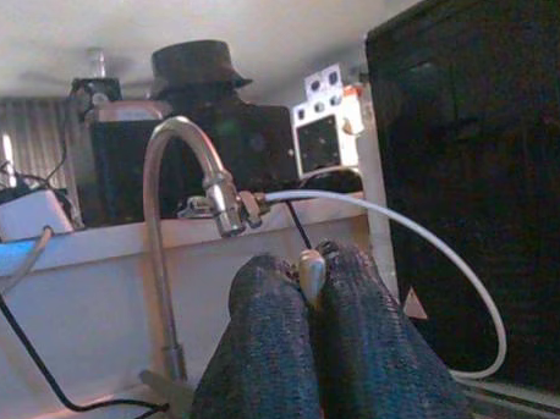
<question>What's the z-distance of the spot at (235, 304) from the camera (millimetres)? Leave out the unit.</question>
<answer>79</answer>
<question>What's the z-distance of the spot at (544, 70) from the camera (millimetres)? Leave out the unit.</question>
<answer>479</answer>
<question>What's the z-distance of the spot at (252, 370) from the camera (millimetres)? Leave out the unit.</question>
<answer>61</answer>
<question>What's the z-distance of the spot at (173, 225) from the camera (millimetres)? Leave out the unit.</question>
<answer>600</answer>
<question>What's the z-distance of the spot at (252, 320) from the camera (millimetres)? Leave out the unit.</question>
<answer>69</answer>
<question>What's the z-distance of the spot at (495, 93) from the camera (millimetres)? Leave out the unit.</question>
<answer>521</answer>
